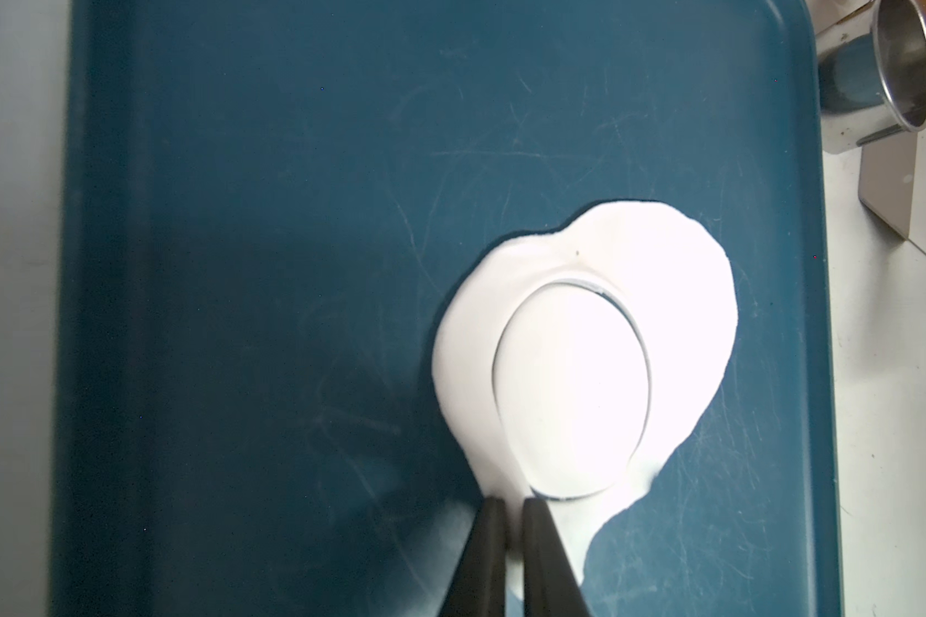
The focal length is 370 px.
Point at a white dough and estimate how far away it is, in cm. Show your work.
Position in the image: (578, 358)
Endpoints: (481, 488), (682, 214)
Apparent size = sqrt((682 - 481)**2 + (488 - 214)**2) = 340 px
Real size ~ 12.0 cm
Depth = focal length * real size / apparent size = 370 * 12.0 / 340 = 13.1 cm
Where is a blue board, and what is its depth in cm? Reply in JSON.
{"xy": [320, 135], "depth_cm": 9.6}
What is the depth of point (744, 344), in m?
0.167
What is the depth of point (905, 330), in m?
0.255
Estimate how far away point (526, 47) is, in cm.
12.4
